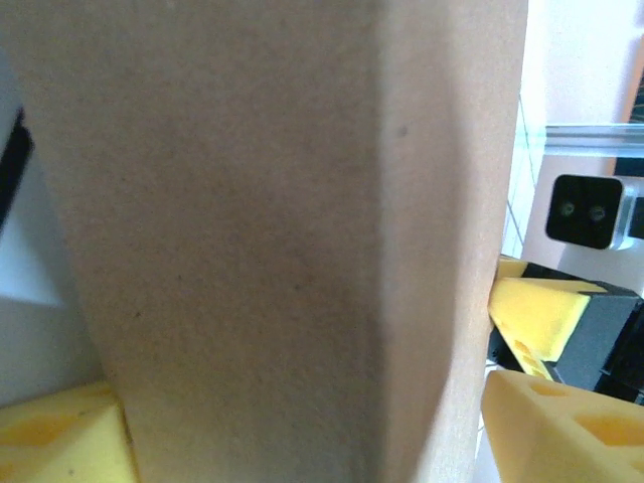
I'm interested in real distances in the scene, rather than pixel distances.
What is the distance between the spot at (515, 234) and the spot at (611, 239), measured point to point?
0.37 metres
Is the spot at (611, 239) in excess of 0.4 metres from the lens?
no
Any idea how far the spot at (231, 213) is from the spot at (578, 368)?
0.19 metres
Would you say the spot at (144, 459) sits under 0.1 metres away from the camera?
yes
